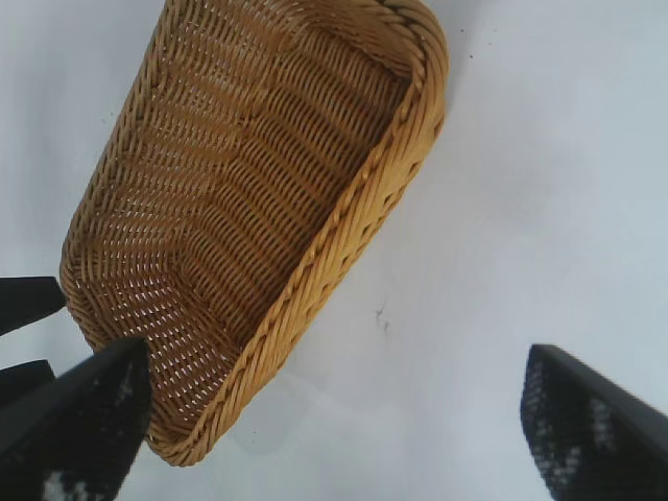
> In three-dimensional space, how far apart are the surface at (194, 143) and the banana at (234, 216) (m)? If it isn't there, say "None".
None
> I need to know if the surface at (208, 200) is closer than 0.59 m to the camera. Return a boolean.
true
